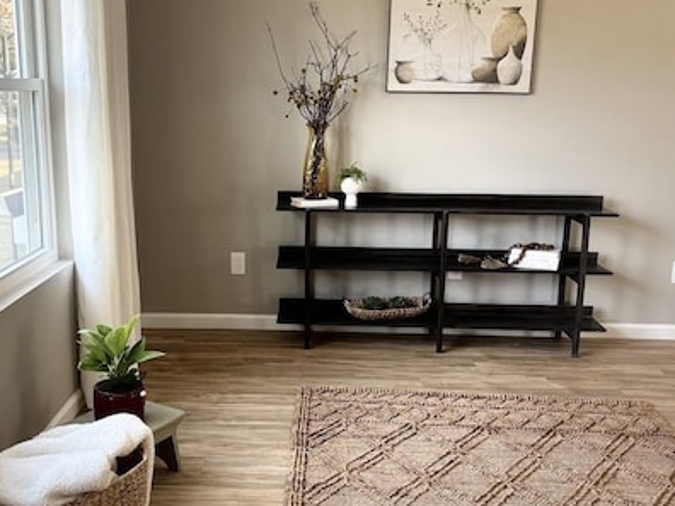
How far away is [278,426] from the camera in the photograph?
10.5 feet

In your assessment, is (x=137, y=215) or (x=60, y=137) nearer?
(x=60, y=137)

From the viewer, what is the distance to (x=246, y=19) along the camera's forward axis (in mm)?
4136

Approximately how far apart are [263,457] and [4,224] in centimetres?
125

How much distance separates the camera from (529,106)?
425cm

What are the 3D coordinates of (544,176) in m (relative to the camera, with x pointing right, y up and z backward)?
(1.09, 0.40, -4.32)

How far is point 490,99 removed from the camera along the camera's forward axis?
4236 mm

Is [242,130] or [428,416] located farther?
[242,130]

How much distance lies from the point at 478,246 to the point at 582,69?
104 cm

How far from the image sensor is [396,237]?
438cm

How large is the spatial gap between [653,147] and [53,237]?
3047 mm

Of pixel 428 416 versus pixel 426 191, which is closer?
pixel 428 416

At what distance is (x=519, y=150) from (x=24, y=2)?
253 centimetres

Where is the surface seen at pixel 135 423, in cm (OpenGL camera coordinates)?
(-59, -50, -230)

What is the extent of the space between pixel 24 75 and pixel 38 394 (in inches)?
46.9

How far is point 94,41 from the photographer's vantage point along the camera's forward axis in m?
3.00

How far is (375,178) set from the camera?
4299 mm

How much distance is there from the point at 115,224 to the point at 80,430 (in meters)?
1.08

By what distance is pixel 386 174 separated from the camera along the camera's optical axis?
430 cm

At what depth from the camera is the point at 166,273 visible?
4.37 m

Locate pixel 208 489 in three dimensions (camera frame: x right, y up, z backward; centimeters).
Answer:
(-44, -80, -267)
